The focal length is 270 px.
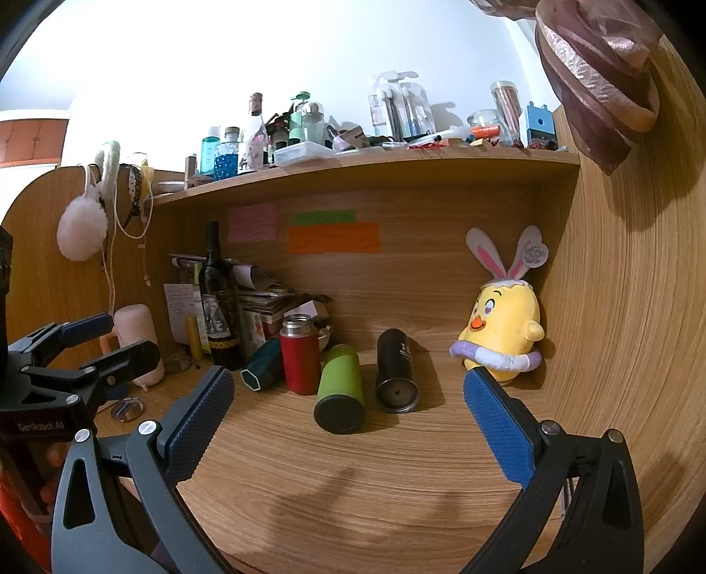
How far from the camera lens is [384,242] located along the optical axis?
54.5 cm

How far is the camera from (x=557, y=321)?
1.079ft

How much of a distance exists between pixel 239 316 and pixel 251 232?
21.7 centimetres

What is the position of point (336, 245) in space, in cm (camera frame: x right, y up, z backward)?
(-2.5, 10.2, -57.7)

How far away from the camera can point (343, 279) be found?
1.934ft

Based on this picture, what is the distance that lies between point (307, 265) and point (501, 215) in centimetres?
43.0

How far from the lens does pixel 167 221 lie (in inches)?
20.65

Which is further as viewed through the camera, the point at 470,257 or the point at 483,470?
the point at 470,257

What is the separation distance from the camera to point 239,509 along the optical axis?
19.8cm

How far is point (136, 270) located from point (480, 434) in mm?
690

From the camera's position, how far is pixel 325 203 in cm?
56.0

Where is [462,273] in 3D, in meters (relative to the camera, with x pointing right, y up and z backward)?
(0.230, 0.040, -0.513)

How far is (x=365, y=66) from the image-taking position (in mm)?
470

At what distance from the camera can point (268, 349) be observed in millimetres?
455

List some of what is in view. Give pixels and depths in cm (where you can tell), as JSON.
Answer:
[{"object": "green cup", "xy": [341, 389], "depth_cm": 33.5}, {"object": "dark teal cup", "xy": [264, 364], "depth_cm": 42.9}, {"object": "black cup", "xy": [396, 371], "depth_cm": 37.9}, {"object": "wooden side wall", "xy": [627, 309]}]

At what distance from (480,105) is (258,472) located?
743 millimetres

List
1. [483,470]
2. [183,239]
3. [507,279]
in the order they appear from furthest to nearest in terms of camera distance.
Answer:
[183,239]
[507,279]
[483,470]

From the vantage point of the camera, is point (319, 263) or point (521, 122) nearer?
point (521, 122)
